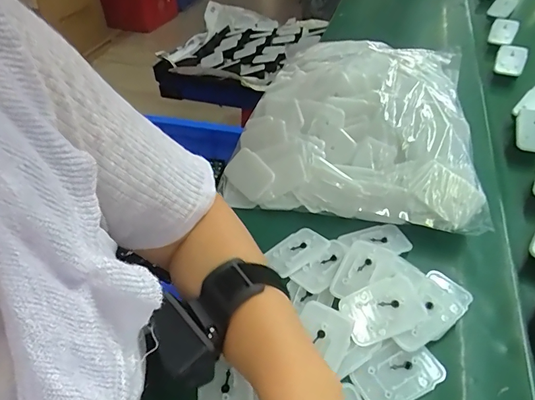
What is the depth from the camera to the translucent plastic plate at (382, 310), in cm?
33.6
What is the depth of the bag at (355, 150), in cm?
50.0
